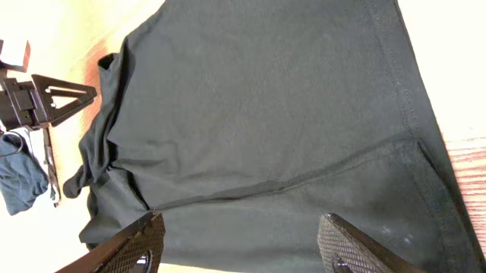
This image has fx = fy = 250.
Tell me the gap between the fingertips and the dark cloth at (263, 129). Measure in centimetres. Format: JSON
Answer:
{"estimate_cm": 17.8}
